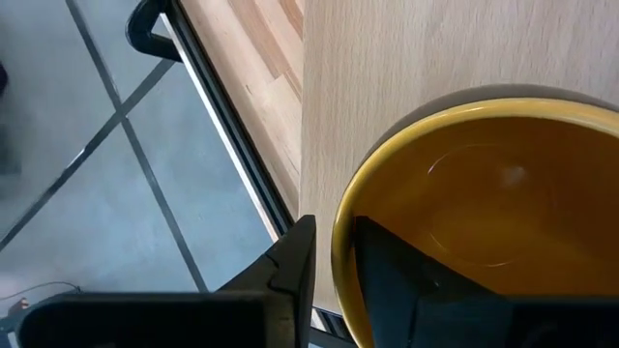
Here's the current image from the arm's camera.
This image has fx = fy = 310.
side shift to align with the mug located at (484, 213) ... 7.0 cm to the right
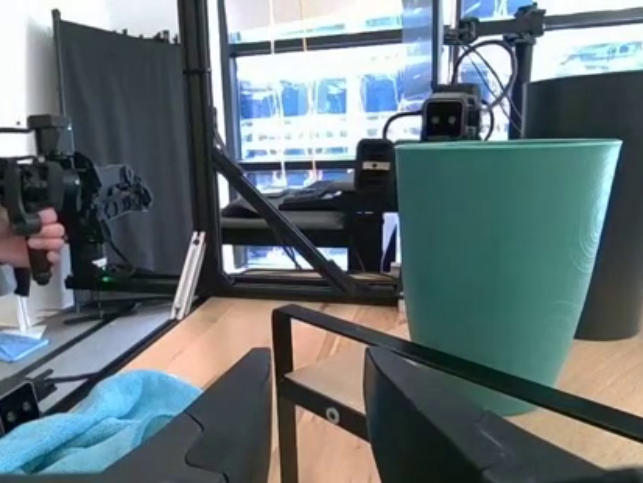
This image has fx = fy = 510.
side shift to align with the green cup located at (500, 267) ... 6.5 cm to the right
